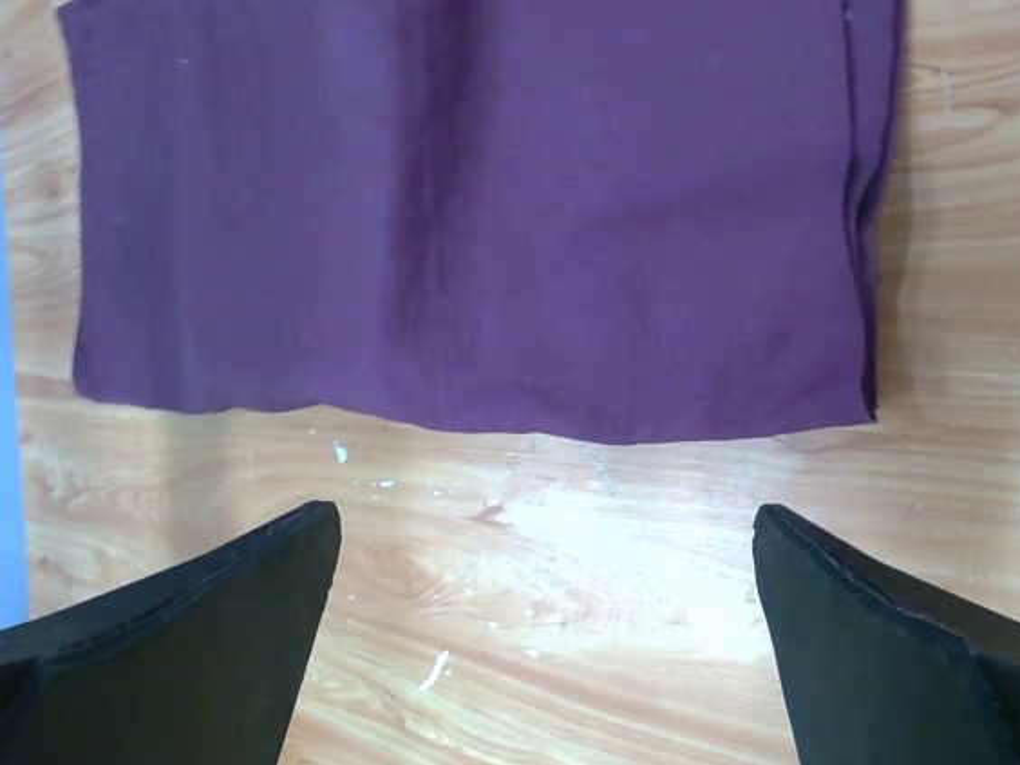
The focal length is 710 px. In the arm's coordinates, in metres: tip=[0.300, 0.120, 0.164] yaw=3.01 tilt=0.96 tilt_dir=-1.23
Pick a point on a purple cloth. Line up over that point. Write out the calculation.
Purple cloth: pixel (585, 221)
Spot straight below the gripper: (766, 466)
Offset right in the image ≈ -0.079 m
Offset up in the image ≈ 0.103 m
Image right, in the arm's axes = (cos(yaw), sin(yaw)) = (cos(3.01), sin(3.01)) = (-0.991, 0.131)
Image up, in the arm's axes = (-sin(yaw), cos(yaw)) = (-0.131, -0.991)
Move = offset right × image right + offset up × image up = -0.079 × (-0.991, 0.131) + 0.103 × (-0.131, -0.991) = (0.065, -0.112) m
Target = tip + move = (0.300, 0.120) + (0.065, -0.112) = (0.365, 0.008) m
Distance to move = √(0.065² + (-0.112)²) = 0.129 m
Lined up before moving (within 0.02 m)? 0.129 ≥ 0.02, so no
